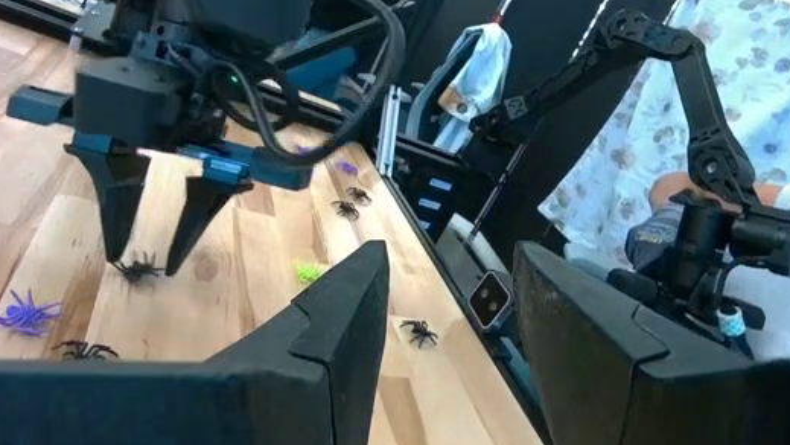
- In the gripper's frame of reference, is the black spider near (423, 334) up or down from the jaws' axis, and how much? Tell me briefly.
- Shift 21.9 cm down.
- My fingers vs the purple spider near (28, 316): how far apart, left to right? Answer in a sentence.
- The TCP must translate sideways to align with the purple spider near (28, 316), by 22.3 cm to the left.
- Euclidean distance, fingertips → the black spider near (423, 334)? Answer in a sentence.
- The black spider near (423, 334) lies roughly 34.4 cm from the fingertips.
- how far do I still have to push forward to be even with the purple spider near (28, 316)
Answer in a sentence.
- Looking down the gripper's axis, the fingertips are behind the purple spider near (28, 316) by 13.1 cm.
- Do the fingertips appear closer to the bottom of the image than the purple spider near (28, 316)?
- No.
